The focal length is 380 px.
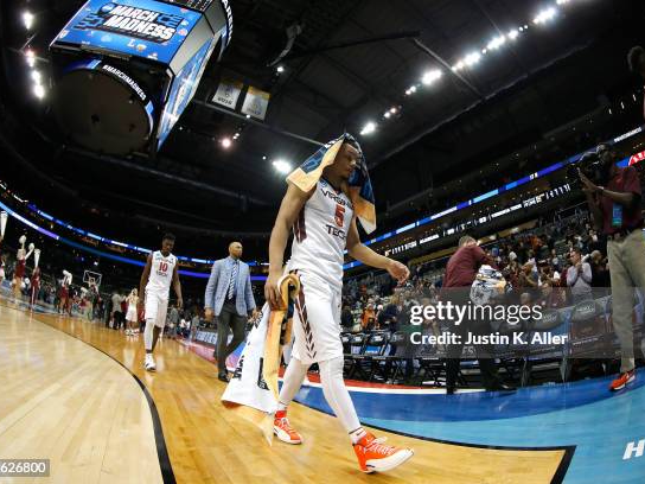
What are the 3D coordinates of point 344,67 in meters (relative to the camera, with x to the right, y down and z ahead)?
(0.95, -7.50, 16.42)

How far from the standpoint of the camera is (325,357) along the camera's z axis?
2.00 meters

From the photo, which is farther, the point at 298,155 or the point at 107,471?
the point at 298,155

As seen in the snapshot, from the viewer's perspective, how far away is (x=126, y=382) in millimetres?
3954

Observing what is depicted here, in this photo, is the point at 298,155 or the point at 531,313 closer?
the point at 531,313

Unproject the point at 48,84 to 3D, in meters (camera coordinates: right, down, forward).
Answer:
(-11.95, -6.84, 16.98)

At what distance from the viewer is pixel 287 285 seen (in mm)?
2104

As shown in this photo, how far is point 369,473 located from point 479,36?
639 inches

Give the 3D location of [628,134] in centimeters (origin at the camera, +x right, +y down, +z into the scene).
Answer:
(1096, -383, 1345)

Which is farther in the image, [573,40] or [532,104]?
[532,104]

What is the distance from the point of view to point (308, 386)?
5513 mm

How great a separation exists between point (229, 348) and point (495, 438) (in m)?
3.84

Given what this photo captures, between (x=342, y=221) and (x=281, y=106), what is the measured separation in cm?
1788

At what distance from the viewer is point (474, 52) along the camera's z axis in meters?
14.6

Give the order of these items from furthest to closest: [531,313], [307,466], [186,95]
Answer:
[186,95], [531,313], [307,466]

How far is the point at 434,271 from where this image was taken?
59.9 feet

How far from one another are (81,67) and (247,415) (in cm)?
862

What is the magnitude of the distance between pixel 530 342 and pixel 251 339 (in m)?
3.26

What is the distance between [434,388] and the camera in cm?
497

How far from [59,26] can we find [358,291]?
16.2 m

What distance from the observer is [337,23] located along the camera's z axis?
1409 centimetres

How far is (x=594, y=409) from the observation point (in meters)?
2.59

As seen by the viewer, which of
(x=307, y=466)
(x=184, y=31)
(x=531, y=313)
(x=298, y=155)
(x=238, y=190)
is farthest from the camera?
(x=238, y=190)
